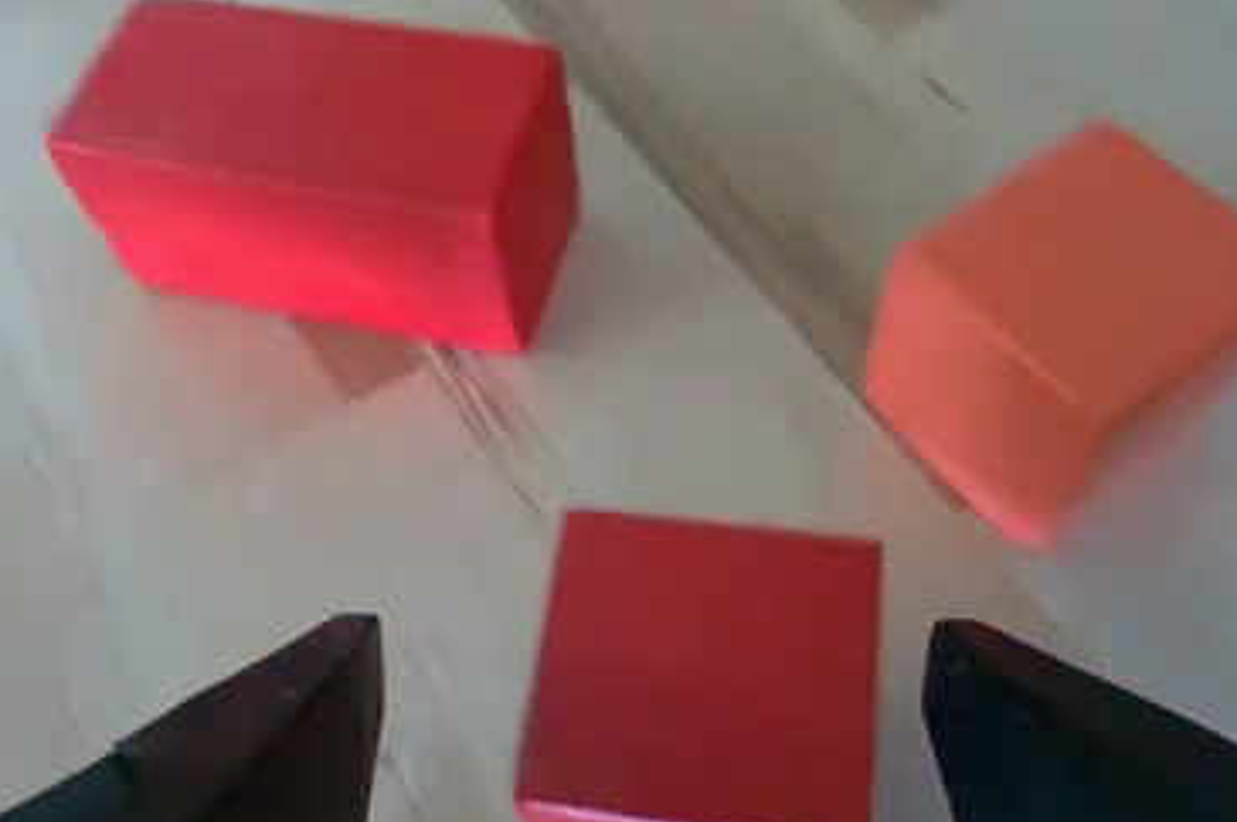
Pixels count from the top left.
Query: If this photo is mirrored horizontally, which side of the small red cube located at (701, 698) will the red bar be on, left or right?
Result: right
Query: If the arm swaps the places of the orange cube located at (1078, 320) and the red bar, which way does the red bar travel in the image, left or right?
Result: right
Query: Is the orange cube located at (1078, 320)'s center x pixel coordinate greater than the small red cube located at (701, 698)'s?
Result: yes
